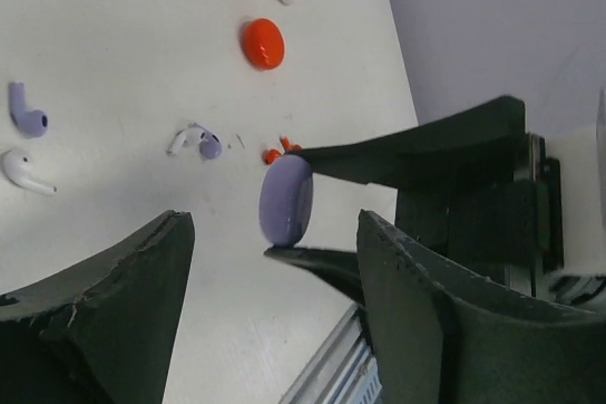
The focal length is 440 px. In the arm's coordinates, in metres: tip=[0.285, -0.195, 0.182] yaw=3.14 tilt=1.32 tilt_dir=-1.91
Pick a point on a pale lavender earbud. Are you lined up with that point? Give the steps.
Pale lavender earbud: at (31, 123)
Spot straight below the gripper: (44, 246)
Error right in the image ~ -0.022 m
Error up in the image ~ 0.065 m
Image right, in the arm's axes = (cos(yaw), sin(yaw)) = (cos(3.14), sin(3.14)) = (-1.000, 0.002)
Image up, in the arm's axes = (-sin(yaw), cos(yaw)) = (-0.002, -1.000)
Move = error right * image right + error up * image up = -0.022 * (-1.000, 0.002) + 0.065 * (-0.002, -1.000) = (0.022, -0.065) m
Goal = tip + move = (0.285, -0.195) + (0.022, -0.065) = (0.307, -0.260) m
Distance to move = sqrt(0.022**2 + (-0.065)**2) = 0.069 m
Lined up (within 0.02 m)? 0.069 >= 0.02, so no
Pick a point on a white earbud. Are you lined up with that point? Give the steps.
White earbud: at (17, 162)
Spot straight below the gripper: (44, 246)
Error right in the image ~ -0.026 m
Error up in the image ~ 0.042 m
Image right, in the arm's axes = (cos(yaw), sin(yaw)) = (cos(3.14), sin(3.14)) = (-1.000, 0.002)
Image up, in the arm's axes = (-sin(yaw), cos(yaw)) = (-0.002, -1.000)
Move = error right * image right + error up * image up = -0.026 * (-1.000, 0.002) + 0.042 * (-0.002, -1.000) = (0.026, -0.042) m
Goal = tip + move = (0.285, -0.195) + (0.026, -0.042) = (0.311, -0.237) m
Distance to move = sqrt(0.026**2 + (-0.042)**2) = 0.049 m
Lined up (within 0.02 m)? 0.049 >= 0.02, so no
